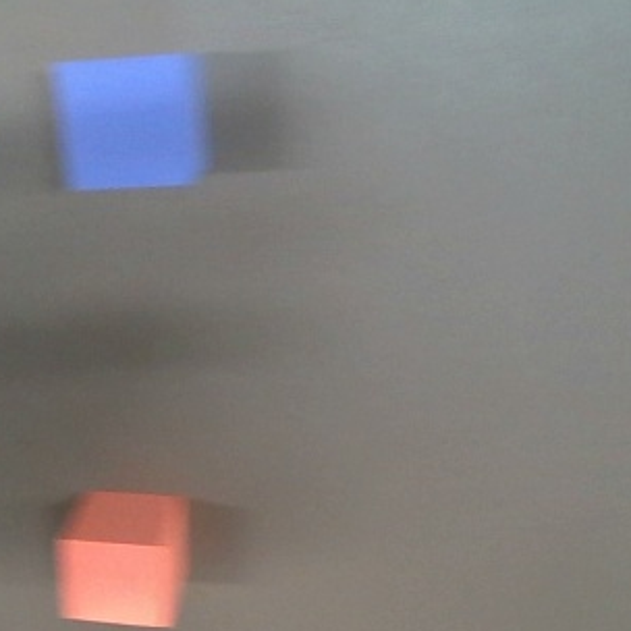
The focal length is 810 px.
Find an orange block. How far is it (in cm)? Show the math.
Pixel: (125, 538)
Endpoints: (122, 492), (122, 623)
Apparent span = 623 - 492 = 131 px
Real span ~ 8.2 cm
Depth = focal length * real span / apparent span = 810 * 8.2 / 131 = 50.7 cm
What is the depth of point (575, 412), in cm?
46.6
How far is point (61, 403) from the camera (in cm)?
50.9
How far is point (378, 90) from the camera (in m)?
0.41
